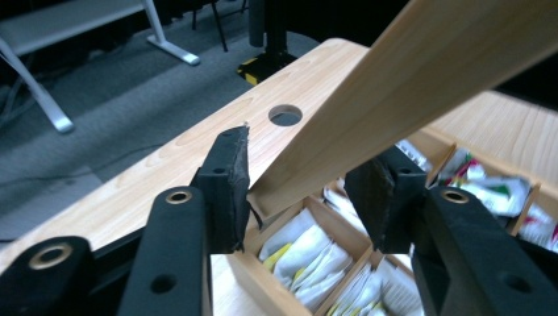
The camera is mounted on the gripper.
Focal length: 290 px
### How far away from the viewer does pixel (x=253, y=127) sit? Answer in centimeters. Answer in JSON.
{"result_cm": 40.5}

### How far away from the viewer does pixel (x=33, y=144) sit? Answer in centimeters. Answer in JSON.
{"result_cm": 133.3}

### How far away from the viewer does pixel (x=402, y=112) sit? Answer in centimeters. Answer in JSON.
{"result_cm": 4.9}

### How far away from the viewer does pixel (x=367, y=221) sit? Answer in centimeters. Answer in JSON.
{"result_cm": 9.2}

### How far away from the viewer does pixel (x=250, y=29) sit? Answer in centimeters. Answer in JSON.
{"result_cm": 143.1}

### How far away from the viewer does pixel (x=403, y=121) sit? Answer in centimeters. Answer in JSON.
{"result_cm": 5.1}

